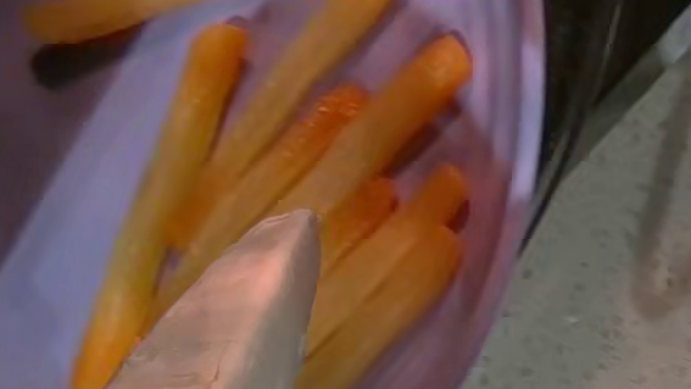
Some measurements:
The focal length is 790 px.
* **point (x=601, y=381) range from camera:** 0.190 meters.
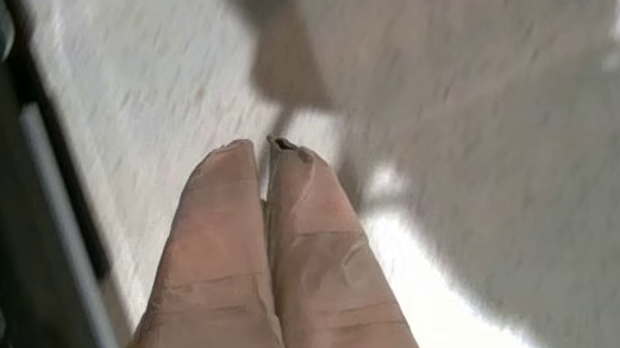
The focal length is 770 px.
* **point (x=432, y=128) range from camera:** 0.279 meters.
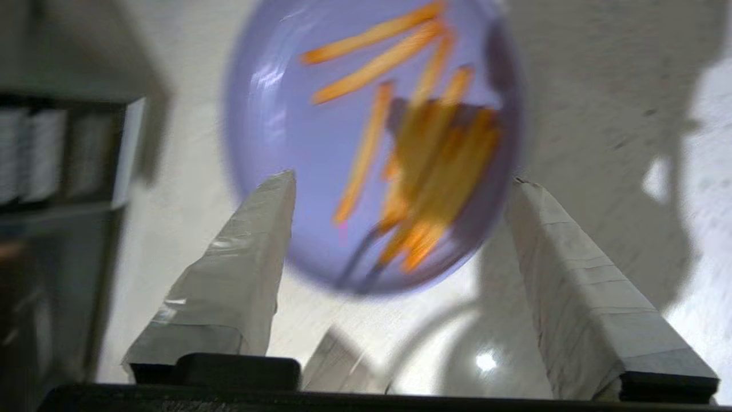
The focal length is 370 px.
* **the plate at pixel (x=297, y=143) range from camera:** 0.236 meters.
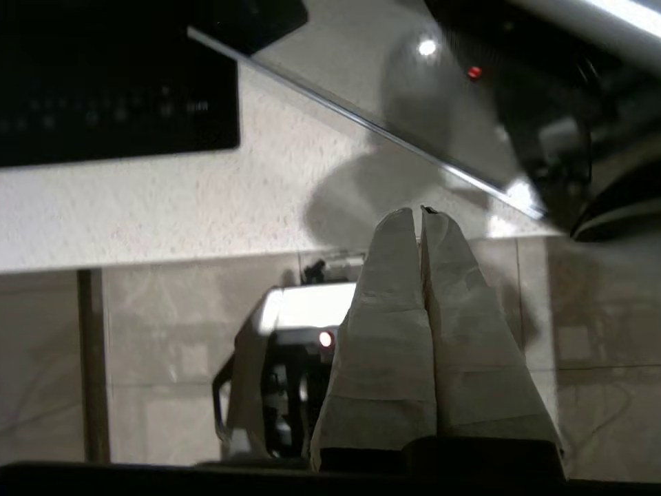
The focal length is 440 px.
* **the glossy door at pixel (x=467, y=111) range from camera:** 0.361 meters.
